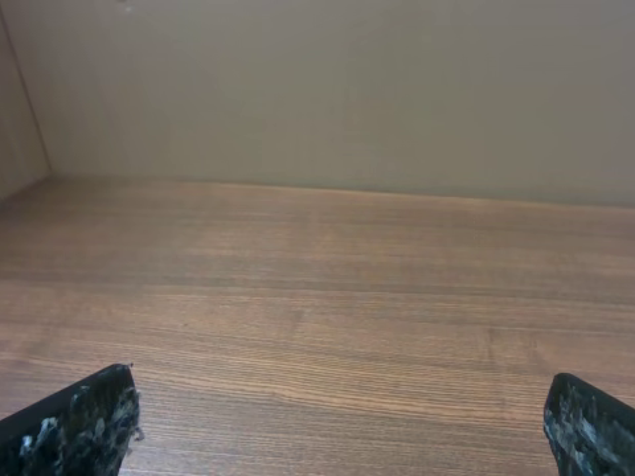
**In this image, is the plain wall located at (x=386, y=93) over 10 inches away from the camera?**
Yes

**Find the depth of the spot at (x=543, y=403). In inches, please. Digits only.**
11.4

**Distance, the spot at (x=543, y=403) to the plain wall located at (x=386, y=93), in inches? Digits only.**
16.5

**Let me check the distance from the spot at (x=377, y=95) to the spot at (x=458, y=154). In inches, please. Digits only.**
5.4

